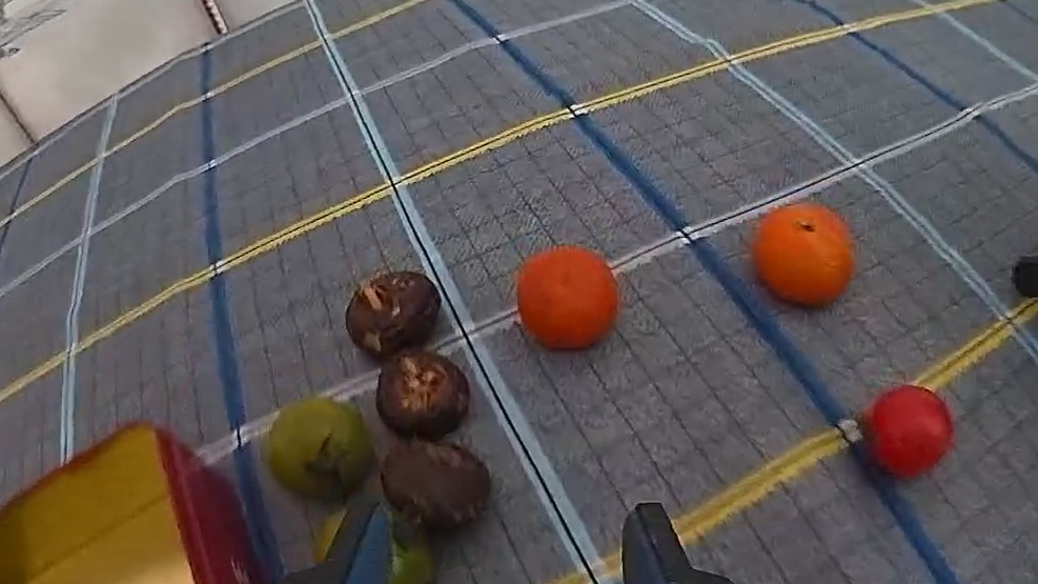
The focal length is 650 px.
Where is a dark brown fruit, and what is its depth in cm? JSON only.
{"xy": [392, 313], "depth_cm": 24.4}
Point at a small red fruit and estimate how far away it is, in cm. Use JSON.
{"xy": [907, 426], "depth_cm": 17.8}
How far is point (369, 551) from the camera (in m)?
0.103
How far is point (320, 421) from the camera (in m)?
0.214
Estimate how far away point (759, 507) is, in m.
0.198
